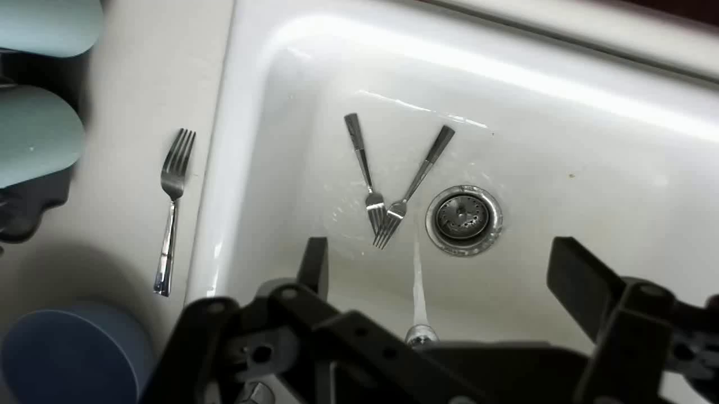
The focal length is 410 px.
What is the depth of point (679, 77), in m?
0.384
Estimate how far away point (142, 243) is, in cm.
48.1
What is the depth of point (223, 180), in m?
0.440
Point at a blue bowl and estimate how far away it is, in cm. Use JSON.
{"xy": [70, 359], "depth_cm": 53.2}
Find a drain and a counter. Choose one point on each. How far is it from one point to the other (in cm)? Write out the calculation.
Drain: pixel (463, 215), depth ≈ 59.9 cm
Counter: pixel (141, 67), depth ≈ 42.5 cm
Gap in the image plane ≈ 40.7 cm
Depth gap = 59.9 − 42.5 = 17.4 cm
Total distance = √(gap in the image plane² + depth gap²) = √(40.7² + 17.4²) = 44.3 cm
